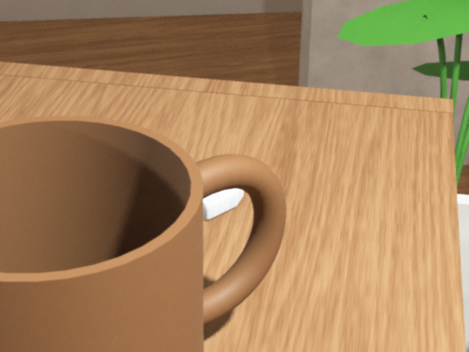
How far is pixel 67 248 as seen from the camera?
29.6cm

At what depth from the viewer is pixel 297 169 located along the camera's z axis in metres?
0.40

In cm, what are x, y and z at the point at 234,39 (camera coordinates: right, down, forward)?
(-0.1, -47.2, 344.2)

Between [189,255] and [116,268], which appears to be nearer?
[116,268]

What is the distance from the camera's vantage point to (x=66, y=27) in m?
3.52

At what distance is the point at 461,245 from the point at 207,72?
109.24 inches

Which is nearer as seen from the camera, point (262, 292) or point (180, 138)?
point (262, 292)

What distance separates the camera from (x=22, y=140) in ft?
0.90

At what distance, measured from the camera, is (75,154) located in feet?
0.92

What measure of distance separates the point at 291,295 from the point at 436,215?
0.250ft

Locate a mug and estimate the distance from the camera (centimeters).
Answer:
(111, 213), 28.7 centimeters

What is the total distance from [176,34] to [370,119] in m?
3.09

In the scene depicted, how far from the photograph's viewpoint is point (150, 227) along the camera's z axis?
0.28 metres

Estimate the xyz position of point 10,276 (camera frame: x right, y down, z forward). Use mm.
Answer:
(-48, 22, 212)

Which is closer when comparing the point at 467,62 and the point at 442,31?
the point at 442,31

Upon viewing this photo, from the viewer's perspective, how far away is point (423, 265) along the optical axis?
348 mm

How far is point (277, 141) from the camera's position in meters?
0.42

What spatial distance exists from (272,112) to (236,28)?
3.13m
